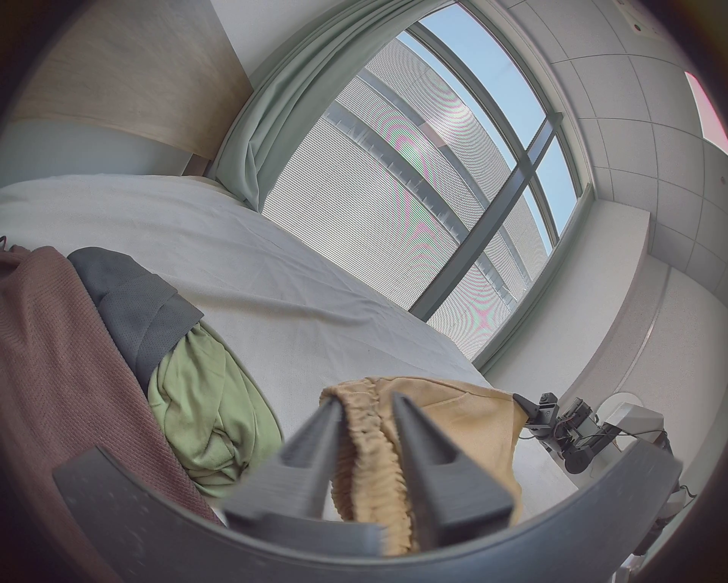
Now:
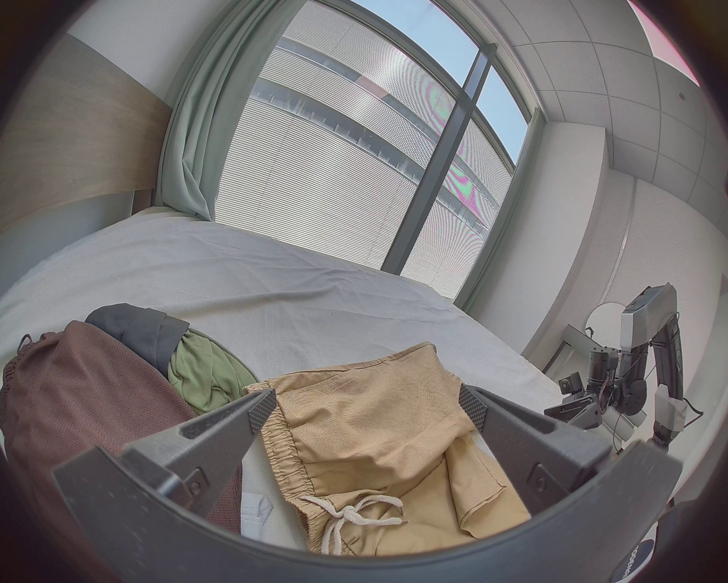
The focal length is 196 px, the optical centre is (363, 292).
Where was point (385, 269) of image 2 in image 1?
[410, 314]
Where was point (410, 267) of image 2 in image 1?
[436, 319]
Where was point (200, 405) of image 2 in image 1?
[189, 452]
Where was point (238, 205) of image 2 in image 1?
[287, 208]
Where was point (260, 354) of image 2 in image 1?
[285, 385]
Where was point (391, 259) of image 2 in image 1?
[420, 306]
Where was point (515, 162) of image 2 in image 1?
[560, 235]
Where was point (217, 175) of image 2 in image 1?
[276, 171]
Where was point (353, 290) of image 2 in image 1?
[385, 329]
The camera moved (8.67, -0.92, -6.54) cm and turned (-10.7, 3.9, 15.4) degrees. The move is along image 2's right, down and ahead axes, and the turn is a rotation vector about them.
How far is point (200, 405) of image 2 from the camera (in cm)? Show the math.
In image 1: (189, 452)
Lens distortion: too large to triangulate
Depth ≈ 15.2 cm
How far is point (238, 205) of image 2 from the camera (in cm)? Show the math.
In image 1: (287, 208)
Lens distortion: too large to triangulate
Depth ≈ 88.4 cm
